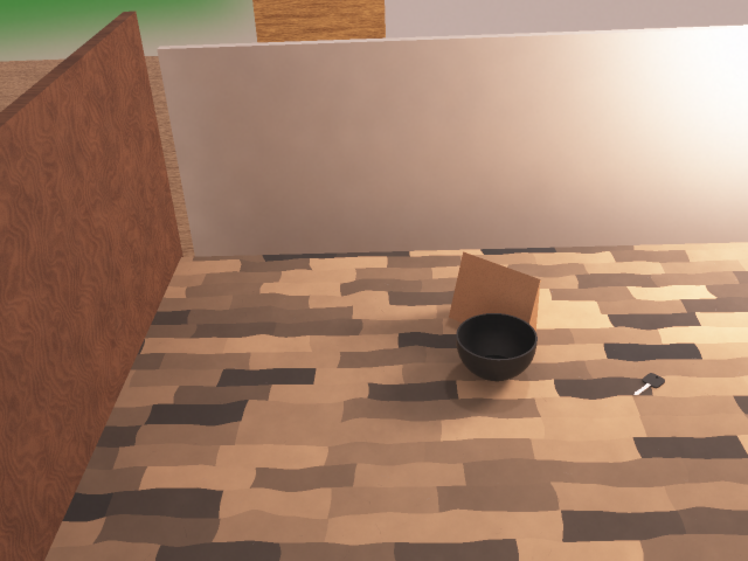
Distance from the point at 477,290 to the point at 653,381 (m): 0.29
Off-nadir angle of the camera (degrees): 58
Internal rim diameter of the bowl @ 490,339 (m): 0.11
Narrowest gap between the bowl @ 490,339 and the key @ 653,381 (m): 0.14
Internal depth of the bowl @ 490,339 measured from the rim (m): 0.06
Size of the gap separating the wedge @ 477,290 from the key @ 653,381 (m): 0.17
